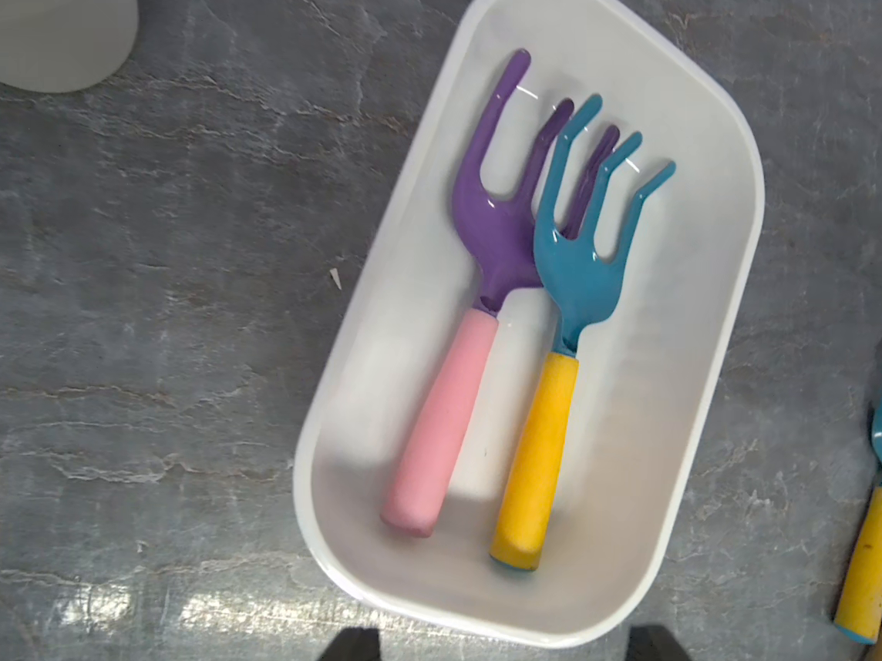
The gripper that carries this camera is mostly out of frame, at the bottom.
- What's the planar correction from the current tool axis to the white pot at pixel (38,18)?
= 12.9 centimetres to the left; 10.3 centimetres up
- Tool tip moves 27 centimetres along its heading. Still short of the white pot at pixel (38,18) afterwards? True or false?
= false
